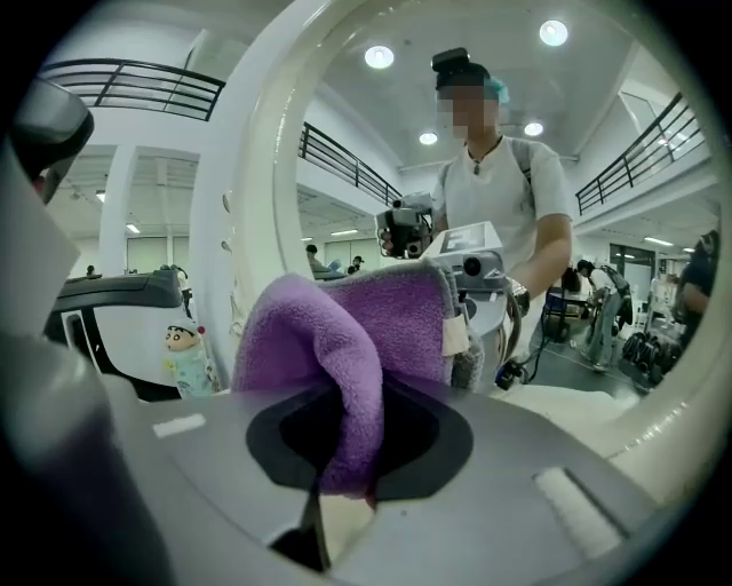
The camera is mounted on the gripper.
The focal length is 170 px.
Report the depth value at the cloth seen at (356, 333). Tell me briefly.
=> 8.8 centimeters.
